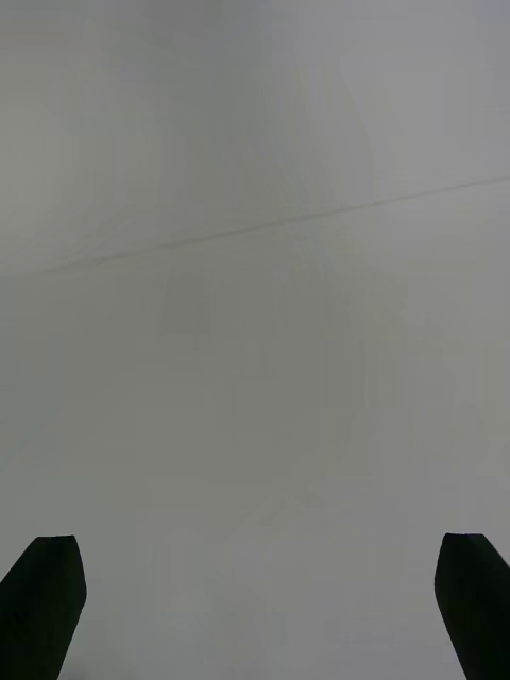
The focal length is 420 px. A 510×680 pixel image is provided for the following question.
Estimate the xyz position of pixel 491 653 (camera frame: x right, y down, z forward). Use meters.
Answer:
(0.048, 0.062, 0.082)

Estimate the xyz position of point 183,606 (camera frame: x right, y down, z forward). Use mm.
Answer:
(-48, 191, 298)

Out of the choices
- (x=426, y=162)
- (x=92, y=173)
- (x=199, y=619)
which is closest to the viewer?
(x=199, y=619)

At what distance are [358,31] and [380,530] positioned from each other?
1.385 feet

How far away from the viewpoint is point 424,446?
11.61 inches

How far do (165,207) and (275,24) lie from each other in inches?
8.19

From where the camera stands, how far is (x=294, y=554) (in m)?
0.29

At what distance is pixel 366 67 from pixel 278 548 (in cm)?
40.5

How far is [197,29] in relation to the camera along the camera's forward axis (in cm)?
40.3

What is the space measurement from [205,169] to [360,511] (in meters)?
0.30

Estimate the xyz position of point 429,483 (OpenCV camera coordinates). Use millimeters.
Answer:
(126, 100, 289)

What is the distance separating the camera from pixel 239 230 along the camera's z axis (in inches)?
13.81

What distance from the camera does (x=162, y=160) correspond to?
37.7cm

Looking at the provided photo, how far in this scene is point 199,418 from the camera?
323 millimetres

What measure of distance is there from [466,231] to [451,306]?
0.06 meters

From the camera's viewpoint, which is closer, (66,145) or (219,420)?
(219,420)

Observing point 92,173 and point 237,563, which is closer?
point 237,563

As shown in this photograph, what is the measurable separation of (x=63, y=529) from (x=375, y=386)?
0.26 m

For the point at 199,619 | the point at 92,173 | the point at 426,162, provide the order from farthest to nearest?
the point at 92,173 → the point at 426,162 → the point at 199,619

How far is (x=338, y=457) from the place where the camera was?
302mm

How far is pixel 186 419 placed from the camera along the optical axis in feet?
1.07

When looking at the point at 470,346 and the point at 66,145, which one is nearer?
the point at 470,346

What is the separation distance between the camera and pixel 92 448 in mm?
332
